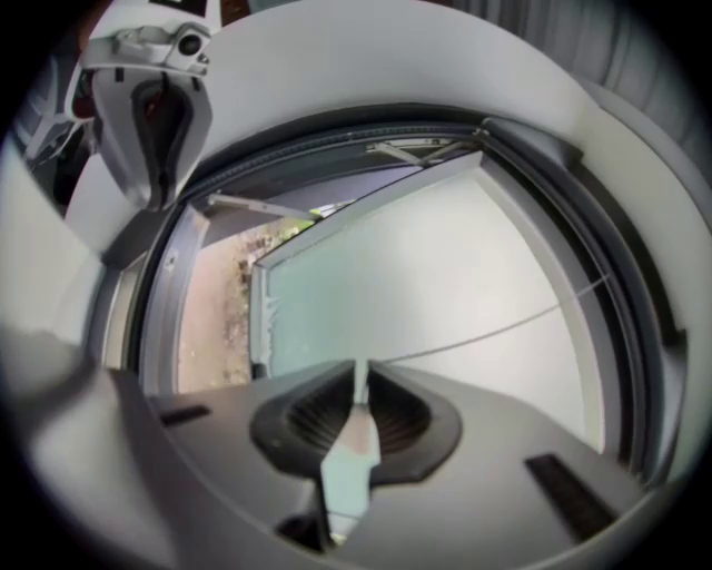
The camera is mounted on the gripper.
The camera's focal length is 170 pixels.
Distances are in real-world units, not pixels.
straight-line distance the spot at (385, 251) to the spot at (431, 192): 20.2cm
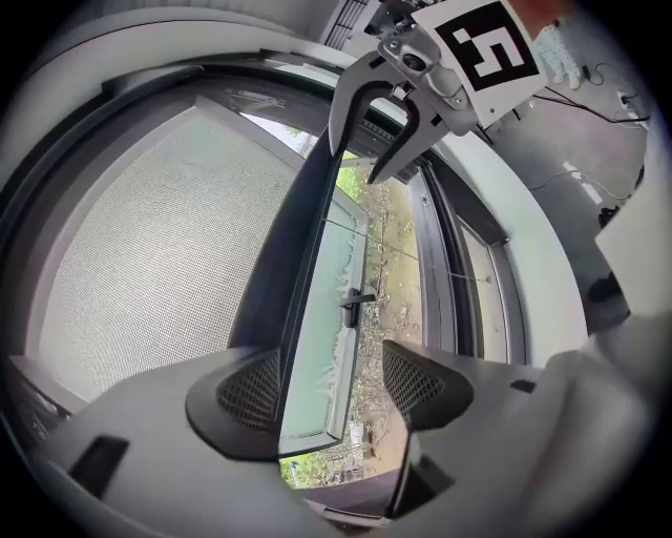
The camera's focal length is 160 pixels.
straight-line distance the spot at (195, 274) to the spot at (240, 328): 25.0cm
